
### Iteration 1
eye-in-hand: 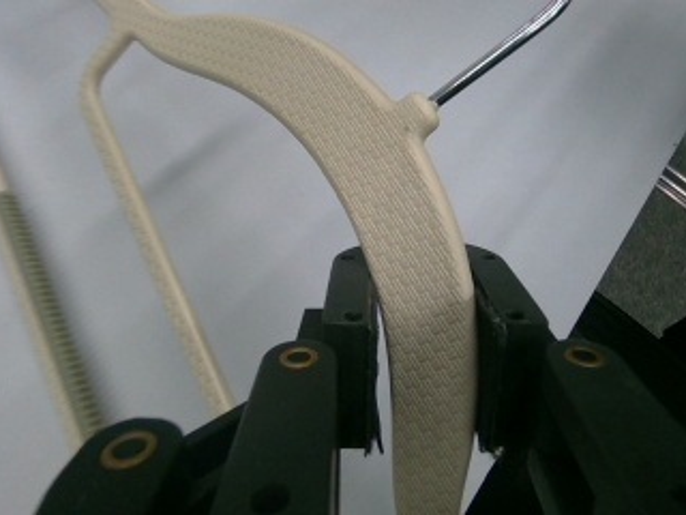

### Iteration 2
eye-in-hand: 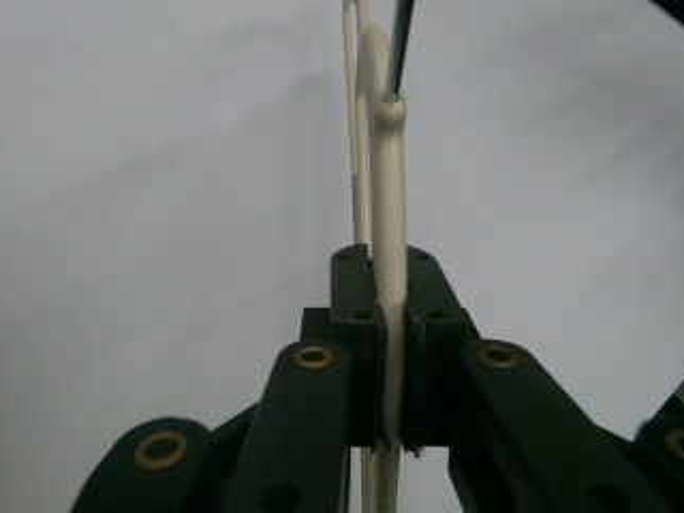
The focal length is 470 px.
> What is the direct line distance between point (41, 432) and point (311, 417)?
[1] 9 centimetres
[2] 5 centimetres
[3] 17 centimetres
3
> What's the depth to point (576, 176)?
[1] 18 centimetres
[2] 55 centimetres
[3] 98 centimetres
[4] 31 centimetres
4
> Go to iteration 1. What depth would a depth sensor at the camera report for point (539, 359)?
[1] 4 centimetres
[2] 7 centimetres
2
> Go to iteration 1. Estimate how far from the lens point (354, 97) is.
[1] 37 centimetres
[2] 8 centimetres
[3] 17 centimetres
2
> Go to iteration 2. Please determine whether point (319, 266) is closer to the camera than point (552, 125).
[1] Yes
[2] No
1
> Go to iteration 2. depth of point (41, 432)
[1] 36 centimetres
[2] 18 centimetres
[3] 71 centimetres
2
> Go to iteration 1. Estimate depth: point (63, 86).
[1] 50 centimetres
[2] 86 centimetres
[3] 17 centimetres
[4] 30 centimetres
3
